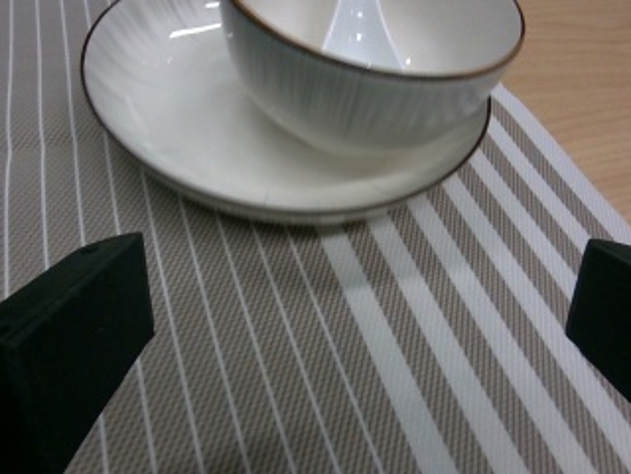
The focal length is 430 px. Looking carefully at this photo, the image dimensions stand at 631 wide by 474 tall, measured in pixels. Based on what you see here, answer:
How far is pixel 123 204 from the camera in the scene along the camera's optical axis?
6.88 inches

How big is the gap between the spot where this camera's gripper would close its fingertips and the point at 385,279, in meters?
0.060

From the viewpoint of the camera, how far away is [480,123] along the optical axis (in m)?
0.182

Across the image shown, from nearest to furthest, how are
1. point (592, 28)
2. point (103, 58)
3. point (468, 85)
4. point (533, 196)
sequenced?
point (468, 85) → point (103, 58) → point (533, 196) → point (592, 28)

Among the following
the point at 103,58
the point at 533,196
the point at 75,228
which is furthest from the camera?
the point at 533,196

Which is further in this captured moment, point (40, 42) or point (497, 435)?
point (40, 42)

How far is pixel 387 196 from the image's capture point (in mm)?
172

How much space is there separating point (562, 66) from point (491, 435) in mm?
256

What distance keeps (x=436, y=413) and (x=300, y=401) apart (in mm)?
46

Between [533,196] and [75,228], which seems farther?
[533,196]

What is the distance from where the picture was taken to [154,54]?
21.2cm

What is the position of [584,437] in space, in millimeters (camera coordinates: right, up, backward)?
(92, -69, -145)

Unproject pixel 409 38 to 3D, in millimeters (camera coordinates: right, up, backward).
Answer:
(43, 91, -194)

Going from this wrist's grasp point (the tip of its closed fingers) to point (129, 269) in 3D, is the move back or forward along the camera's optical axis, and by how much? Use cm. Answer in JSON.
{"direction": "back", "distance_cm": 3.2}

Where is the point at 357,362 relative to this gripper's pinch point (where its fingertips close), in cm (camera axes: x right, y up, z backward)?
(0.4, -3.6, -3.6)

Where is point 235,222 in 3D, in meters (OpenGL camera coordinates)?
(-0.033, 0.006, -0.177)

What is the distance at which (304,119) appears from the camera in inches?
5.95

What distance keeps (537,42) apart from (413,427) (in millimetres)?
284

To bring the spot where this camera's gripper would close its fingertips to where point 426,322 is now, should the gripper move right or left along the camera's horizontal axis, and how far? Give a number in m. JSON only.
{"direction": "right", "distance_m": 0.032}

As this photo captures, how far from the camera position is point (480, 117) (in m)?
0.184

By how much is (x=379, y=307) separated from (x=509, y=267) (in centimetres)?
6.3

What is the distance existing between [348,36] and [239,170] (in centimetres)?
7.6

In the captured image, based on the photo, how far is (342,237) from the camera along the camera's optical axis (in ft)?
0.588

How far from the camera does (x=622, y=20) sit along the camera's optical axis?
0.338 m

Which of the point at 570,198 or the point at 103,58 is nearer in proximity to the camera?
the point at 103,58

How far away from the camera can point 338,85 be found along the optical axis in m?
0.130

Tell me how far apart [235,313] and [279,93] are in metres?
0.079
